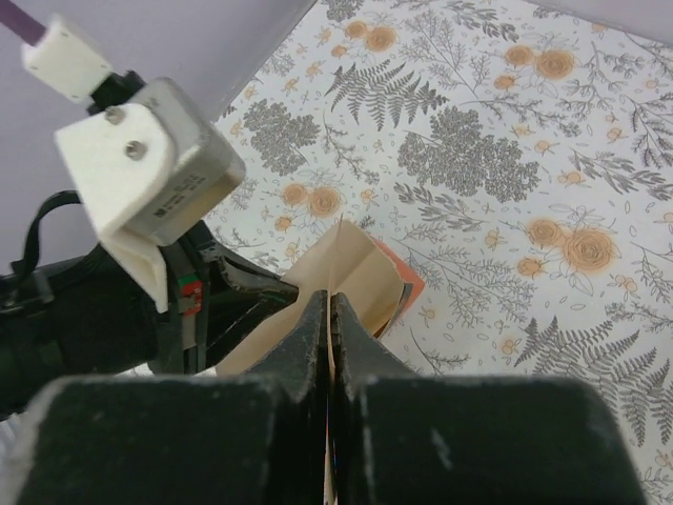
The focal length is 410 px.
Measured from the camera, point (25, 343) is 15 cm away.
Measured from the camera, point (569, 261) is 40 cm away.
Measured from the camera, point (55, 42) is 12 cm away.
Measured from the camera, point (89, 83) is 13 cm away.
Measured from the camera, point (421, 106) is 49 cm away.
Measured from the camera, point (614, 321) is 37 cm away.
